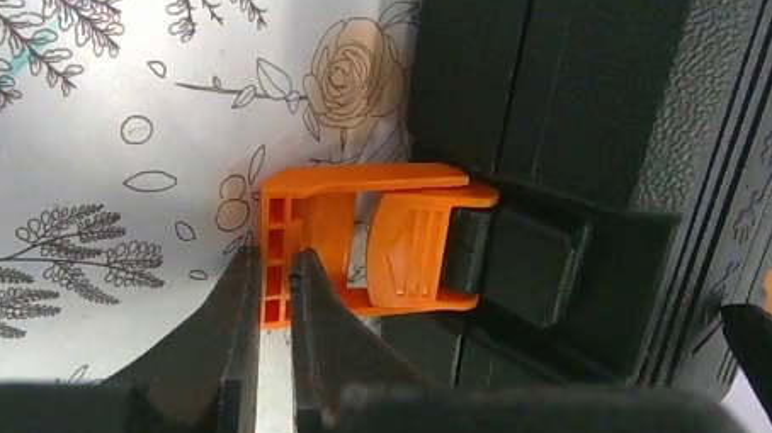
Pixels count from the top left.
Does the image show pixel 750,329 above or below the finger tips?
Below
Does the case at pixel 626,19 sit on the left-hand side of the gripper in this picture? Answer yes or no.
No
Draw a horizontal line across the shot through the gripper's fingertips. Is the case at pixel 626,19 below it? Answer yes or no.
No
